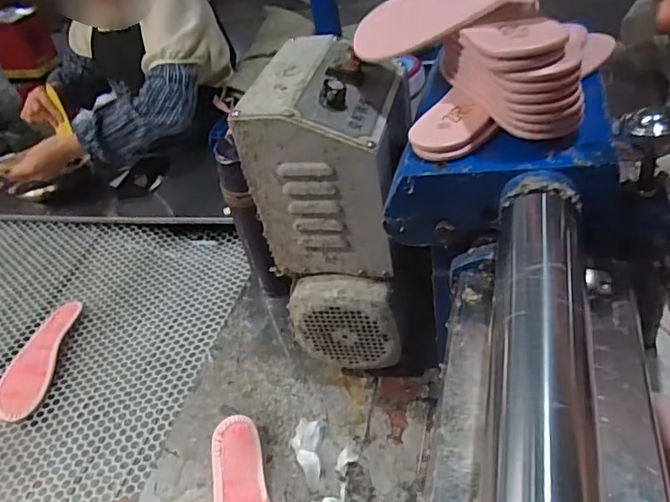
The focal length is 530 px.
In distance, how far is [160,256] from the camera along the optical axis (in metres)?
1.05

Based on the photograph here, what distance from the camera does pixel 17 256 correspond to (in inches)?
43.55

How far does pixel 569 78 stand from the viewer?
36.6 centimetres

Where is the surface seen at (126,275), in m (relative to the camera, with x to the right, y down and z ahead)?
(-0.397, 0.047, 1.017)

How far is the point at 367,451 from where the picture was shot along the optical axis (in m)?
0.61

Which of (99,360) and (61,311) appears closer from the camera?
(99,360)

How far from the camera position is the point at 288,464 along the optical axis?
0.63m

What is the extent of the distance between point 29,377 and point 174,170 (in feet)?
2.33

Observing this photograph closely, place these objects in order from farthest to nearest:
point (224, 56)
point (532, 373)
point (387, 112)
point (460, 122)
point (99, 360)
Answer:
point (224, 56), point (99, 360), point (387, 112), point (460, 122), point (532, 373)

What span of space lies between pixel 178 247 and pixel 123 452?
1.444ft

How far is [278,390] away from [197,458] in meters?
0.13

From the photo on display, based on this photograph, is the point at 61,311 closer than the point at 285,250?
No

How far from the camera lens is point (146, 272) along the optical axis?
40.02 inches

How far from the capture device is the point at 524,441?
0.824 feet

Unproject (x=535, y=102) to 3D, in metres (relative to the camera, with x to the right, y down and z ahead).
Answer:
(0.141, -0.104, 0.372)

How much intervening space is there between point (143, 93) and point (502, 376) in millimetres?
974

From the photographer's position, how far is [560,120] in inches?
14.96

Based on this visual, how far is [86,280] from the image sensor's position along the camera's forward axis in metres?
1.02

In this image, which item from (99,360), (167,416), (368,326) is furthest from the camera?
(99,360)

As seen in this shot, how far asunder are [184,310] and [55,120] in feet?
1.88

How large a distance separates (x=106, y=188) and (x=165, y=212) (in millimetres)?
251

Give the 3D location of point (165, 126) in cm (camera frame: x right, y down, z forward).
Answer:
(-33.8, -24.7, 106.4)

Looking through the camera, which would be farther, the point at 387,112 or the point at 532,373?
the point at 387,112
